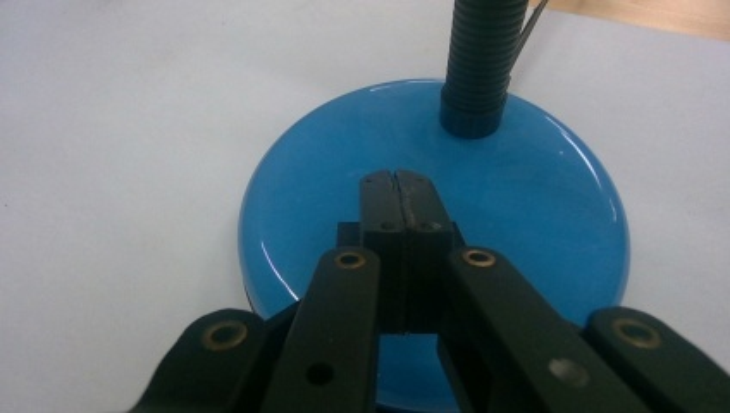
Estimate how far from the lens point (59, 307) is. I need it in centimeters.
~14.4 centimeters.

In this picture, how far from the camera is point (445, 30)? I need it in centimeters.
~23.4 centimeters.

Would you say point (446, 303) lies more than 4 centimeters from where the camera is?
Yep.

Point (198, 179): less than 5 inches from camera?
Nope.

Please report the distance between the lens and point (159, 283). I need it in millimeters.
~146 millimeters.

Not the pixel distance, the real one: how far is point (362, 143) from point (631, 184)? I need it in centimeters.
~11.7 centimeters.

